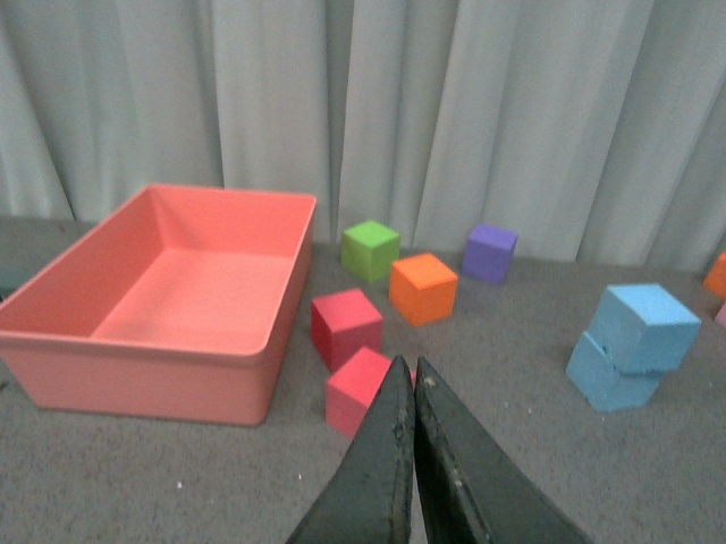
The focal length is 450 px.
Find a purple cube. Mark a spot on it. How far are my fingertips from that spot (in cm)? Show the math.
Where the fingertips would meet: at (408, 360), depth: about 10.2 cm
Purple cube: at (490, 244), depth: about 63.3 cm
Forward = object depth - fingertip depth = 63.3 - 10.2 = 53.1 cm
Right of the fingertips: about 16.9 cm
Down from the fingertips: about -6.7 cm
Distance = sqrt(forward^2 + right^2 + down^2) = sqrt(53.1^2 + 16.9^2 + (-6.7)^2) = 56.1 cm
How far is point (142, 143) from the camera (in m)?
0.67
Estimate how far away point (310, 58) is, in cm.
59.6
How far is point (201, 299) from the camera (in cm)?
58.3
